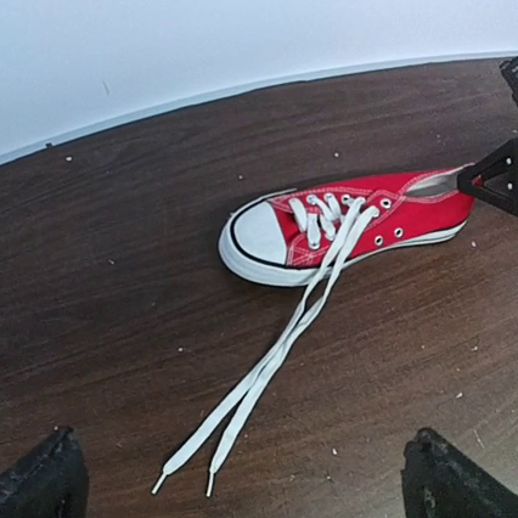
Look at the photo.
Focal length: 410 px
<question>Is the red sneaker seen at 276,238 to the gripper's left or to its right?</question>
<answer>Confirmed: right.</answer>
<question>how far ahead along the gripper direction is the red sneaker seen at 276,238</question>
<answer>25 cm ahead.</answer>
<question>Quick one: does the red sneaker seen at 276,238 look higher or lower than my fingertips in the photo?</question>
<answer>In the photo, the red sneaker seen at 276,238 appears higher than the fingertips.</answer>
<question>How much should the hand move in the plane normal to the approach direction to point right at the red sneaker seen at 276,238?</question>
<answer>Shift 3 cm to the right and 5 cm down.</answer>
